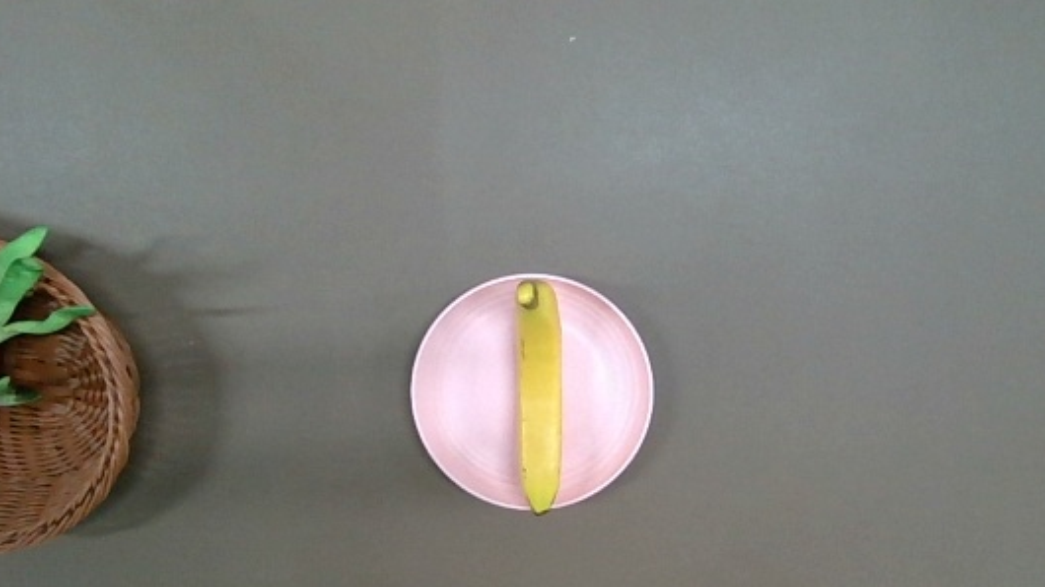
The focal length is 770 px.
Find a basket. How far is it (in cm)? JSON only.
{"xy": [44, 459], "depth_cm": 61.7}
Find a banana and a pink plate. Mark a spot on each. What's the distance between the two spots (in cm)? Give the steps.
Banana: pixel (535, 296), depth: about 59.2 cm
Pink plate: pixel (464, 389), depth: about 63.3 cm
Difference in the image plane: about 9.6 cm
Depth difference = 63.3 - 59.2 = 4.1 cm
Total distance = sqrt(difference in the image plane^2 + depth difference^2) = sqrt(9.6^2 + 4.1^2) = 10.4 cm
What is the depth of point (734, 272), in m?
0.633
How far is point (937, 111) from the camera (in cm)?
61.8
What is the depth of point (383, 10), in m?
0.591
